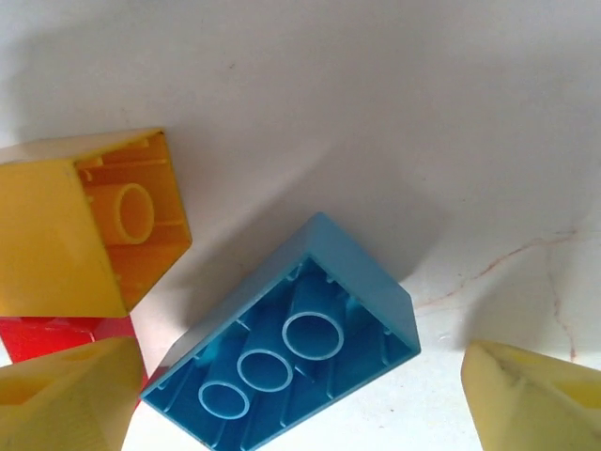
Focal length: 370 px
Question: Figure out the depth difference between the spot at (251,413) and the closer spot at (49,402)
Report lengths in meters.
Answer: 0.035

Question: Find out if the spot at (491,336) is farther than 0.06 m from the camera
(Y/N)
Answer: Y

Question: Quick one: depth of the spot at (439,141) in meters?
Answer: 0.079

